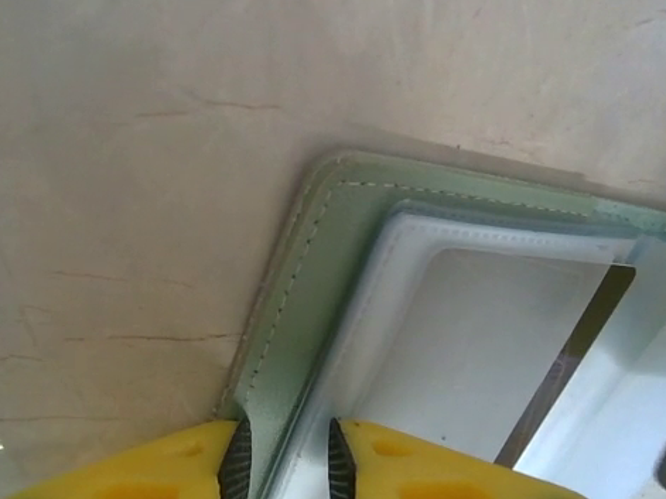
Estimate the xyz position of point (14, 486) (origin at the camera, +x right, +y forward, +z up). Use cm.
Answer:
(-4.6, 7.7, -3.5)

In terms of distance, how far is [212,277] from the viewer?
7.4 centimetres

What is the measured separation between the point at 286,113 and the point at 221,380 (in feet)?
0.140

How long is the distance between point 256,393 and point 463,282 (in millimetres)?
39

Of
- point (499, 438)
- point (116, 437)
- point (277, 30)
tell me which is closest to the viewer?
point (277, 30)

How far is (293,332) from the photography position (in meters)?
0.085

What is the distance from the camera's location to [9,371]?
6.6 cm

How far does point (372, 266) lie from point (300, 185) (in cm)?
1.8

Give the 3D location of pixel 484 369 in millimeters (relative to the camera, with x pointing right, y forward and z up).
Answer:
(29, 111, -23)

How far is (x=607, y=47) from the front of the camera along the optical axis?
0.288 ft

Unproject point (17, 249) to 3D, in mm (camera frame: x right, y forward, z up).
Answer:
(-35, 59, 0)

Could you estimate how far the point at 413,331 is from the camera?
3.77 inches

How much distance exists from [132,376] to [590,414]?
0.115 metres

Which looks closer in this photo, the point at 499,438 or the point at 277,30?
the point at 277,30

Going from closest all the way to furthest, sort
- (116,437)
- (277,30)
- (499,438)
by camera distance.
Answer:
(277,30) < (116,437) < (499,438)

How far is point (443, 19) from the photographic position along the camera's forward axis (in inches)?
2.77

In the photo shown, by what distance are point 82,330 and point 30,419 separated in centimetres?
1.6

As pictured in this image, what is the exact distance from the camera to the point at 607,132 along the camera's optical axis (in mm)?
99

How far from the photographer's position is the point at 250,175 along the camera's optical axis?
0.069 meters

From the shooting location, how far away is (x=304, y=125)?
0.069m

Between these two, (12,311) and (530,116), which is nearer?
(12,311)

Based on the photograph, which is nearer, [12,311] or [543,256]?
[12,311]

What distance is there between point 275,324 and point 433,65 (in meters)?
0.042
